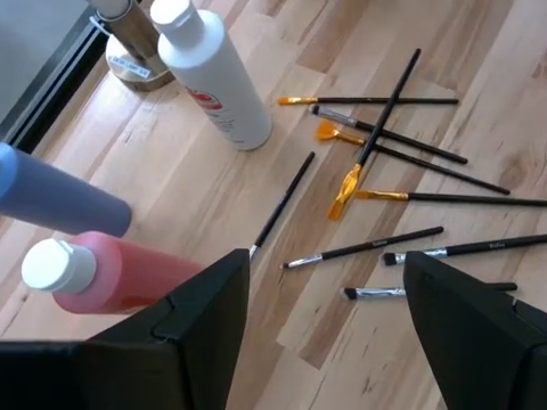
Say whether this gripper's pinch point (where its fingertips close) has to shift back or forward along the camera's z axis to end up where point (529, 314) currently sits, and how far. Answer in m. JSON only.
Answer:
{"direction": "back", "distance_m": 0.044}

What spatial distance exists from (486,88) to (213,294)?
351mm

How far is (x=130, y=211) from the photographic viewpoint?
15.22 inches

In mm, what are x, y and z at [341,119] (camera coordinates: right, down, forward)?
(66, -83, 354)

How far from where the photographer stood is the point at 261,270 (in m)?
0.335

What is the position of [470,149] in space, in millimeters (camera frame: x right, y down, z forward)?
(174, -49, 317)

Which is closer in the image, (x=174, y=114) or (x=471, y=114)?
(x=471, y=114)

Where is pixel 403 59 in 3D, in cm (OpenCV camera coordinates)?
(13.0, -14.4, 35.9)

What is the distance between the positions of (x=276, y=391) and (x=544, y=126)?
0.321 metres

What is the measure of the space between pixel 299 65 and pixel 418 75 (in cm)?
12.2

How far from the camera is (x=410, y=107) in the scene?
34.3 centimetres

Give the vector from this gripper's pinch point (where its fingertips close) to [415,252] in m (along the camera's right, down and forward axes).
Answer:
(0.028, -0.006, 0.002)

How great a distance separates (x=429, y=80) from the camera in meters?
0.346

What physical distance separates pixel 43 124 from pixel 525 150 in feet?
1.678

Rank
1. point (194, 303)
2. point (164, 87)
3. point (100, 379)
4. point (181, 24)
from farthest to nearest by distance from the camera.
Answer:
1. point (164, 87)
2. point (181, 24)
3. point (194, 303)
4. point (100, 379)

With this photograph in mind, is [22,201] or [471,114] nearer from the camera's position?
[22,201]

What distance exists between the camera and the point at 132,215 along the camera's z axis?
0.387 m

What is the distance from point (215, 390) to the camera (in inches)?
3.16

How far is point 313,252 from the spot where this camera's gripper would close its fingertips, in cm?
22.1

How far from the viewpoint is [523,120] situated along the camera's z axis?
12.30 inches

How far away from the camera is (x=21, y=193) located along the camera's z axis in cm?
27.0

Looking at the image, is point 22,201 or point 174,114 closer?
point 22,201

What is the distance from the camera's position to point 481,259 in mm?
290

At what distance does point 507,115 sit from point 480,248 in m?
0.126

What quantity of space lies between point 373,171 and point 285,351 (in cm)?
17.6

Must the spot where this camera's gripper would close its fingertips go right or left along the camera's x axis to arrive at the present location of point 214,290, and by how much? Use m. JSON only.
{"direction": "left", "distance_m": 0.028}

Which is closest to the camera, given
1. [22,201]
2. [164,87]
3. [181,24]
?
[181,24]
